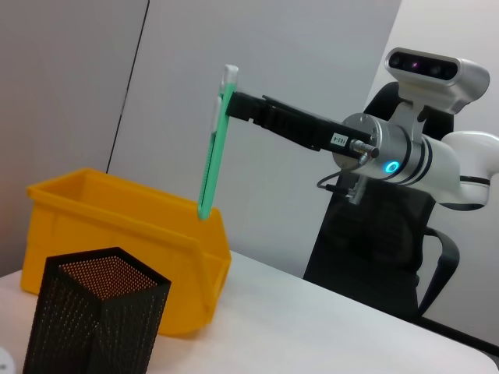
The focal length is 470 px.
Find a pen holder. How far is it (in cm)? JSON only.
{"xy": [101, 303], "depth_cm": 33.3}
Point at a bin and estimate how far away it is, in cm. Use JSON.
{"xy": [87, 209], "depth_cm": 47.4}
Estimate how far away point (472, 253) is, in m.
2.56
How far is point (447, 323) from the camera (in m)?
2.66
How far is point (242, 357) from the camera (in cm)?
51.7
